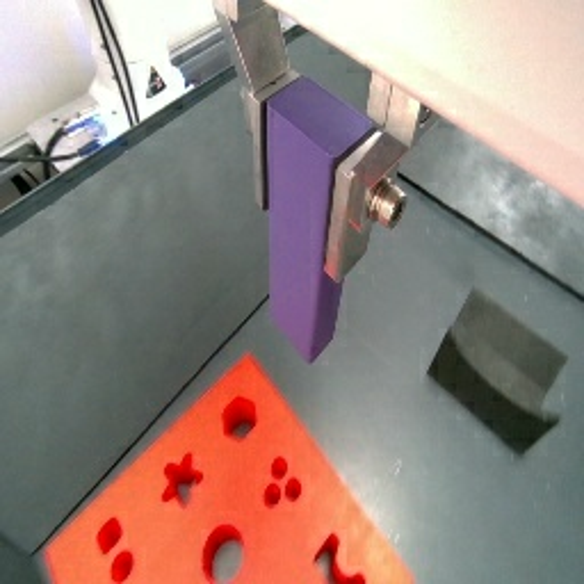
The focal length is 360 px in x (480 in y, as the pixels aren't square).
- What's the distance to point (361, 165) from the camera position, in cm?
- Approx. 12.0 cm.
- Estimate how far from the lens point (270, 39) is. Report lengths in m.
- Approx. 0.130 m.
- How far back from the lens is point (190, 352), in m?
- Approx. 0.439 m.
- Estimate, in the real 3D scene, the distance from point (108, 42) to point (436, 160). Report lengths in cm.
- Approx. 51.3 cm.
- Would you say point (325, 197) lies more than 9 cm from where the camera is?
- Yes.
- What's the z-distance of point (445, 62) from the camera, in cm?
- Approx. 7.1 cm.
